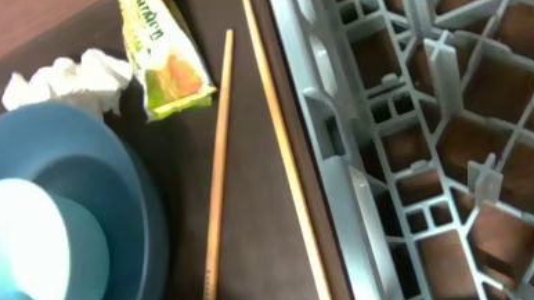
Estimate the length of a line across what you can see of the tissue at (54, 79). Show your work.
Real span ≈ 8.9 cm
Edges: (11, 75), (125, 87)
Span in the image = sqrt((125 - 11)^2 + (87 - 75)^2) = 115 px
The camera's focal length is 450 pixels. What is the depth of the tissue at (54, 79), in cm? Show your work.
Distance = focal length * real span / span in the image = 450 * 8.9 / 115 = 34.8 cm
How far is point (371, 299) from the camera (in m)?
0.164
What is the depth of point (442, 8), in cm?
25.8
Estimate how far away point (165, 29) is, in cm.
30.2
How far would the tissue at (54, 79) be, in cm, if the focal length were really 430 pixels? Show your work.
Distance = focal length * real span / span in the image = 430 * 8.9 / 115 = 33.3 cm
